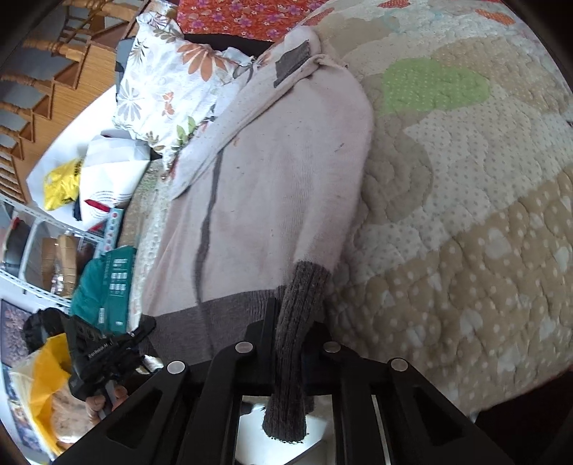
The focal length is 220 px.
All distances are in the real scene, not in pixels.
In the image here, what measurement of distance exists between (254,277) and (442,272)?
0.422 ft

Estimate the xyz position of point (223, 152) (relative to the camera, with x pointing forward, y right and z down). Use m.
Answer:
(0.290, -0.086, -0.135)

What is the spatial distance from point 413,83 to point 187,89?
550 mm

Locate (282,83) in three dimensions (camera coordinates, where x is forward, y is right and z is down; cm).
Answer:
(22.0, -0.1, -20.4)

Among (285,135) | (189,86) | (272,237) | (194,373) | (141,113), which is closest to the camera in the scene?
(194,373)

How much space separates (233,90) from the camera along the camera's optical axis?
14.04 inches

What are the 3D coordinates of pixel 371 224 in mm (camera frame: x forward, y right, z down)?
(117, 50, -12)

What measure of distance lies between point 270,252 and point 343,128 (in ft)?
0.36

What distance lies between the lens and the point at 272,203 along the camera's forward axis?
17.8cm

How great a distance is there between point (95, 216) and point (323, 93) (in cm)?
100.7

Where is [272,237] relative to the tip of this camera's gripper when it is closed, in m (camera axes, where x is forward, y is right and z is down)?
(0.038, -0.009, -0.043)

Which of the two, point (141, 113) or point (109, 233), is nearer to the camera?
point (141, 113)

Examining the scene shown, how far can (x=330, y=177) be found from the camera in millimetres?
140

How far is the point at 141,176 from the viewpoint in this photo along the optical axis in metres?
0.79

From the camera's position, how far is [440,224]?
0.09 m

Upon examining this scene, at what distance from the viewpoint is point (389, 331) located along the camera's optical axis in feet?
0.31

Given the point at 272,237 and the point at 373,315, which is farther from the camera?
the point at 272,237

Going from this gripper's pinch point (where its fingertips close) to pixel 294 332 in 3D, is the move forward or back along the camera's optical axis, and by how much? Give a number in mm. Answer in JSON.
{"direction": "back", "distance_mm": 38}

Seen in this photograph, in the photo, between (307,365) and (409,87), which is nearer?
(307,365)

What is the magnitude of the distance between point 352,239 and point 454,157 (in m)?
0.08

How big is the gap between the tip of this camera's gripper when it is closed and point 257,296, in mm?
34

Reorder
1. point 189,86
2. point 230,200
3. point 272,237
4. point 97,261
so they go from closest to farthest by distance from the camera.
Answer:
point 272,237 → point 230,200 → point 189,86 → point 97,261

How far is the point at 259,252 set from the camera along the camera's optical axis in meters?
0.17

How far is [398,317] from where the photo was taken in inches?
3.68

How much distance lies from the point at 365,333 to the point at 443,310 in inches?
1.67

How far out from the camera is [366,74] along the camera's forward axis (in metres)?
0.15

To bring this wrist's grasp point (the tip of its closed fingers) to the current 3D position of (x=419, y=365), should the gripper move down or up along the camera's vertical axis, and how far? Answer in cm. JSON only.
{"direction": "down", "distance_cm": 2.0}
